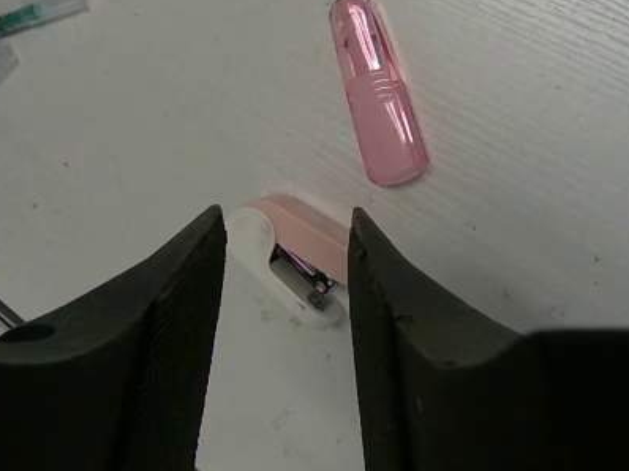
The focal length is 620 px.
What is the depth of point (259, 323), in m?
0.31
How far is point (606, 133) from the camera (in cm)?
24.2
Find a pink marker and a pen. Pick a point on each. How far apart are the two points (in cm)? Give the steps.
Pink marker: at (391, 141), depth ≈ 26.2 cm
Pen: at (0, 59), depth ≈ 35.3 cm
Difference in the image plane ≈ 21.7 cm
Depth difference = 35.3 − 26.2 = 9.1 cm
Total distance = √(difference in the image plane² + depth difference²) = √(21.7² + 9.1²) = 23.5 cm
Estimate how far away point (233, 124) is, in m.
0.30
